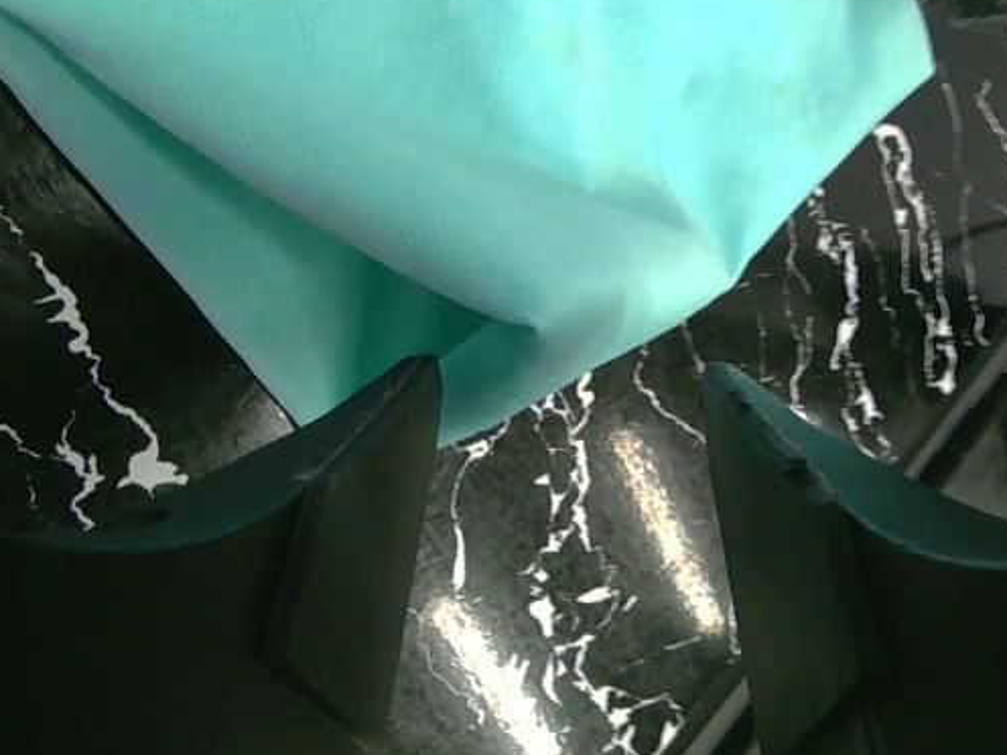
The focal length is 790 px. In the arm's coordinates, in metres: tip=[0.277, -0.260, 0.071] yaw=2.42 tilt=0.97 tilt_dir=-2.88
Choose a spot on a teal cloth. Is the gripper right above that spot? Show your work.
Teal cloth: pixel (463, 76)
Where the gripper would land: (555, 383)
Gap right in the picture ≈ 0.003 m
Gap up in the picture ≈ 0.063 m
Picture right, in the arm's axes = (cos(yaw), sin(yaw)) = (cos(2.42), sin(2.42)) = (-0.751, 0.661)
Picture up, in the arm's axes = (-sin(yaw), cos(yaw)) = (-0.661, -0.751)
Move = gap right * picture right + gap up * picture up = 0.003 * (-0.751, 0.661) + 0.063 * (-0.661, -0.751) = (-0.044, -0.045) m
Target = tip + move = (0.277, -0.260) + (-0.044, -0.045) = (0.233, -0.305) m
Length of the move = sqrt((-0.044)^2 + (-0.045)^2) = 0.063 m
Lined up (within 0.02 m)? 0.063 >= 0.02, so no
